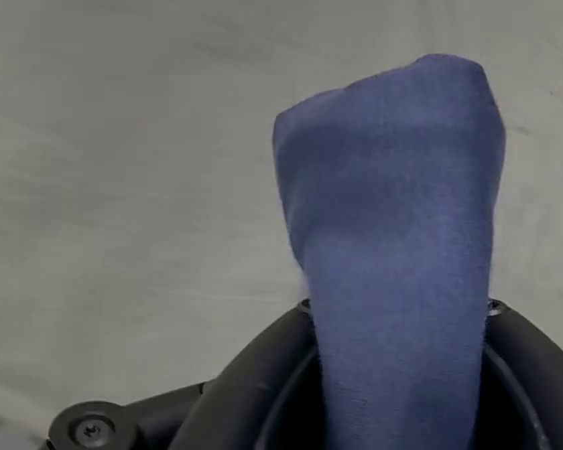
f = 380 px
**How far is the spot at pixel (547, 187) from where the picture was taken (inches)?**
About 13.7 in

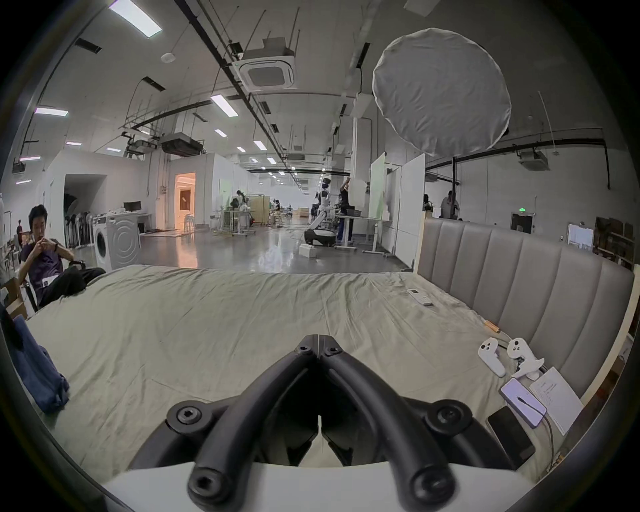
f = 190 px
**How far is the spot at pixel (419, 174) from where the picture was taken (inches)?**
About 93.9 in

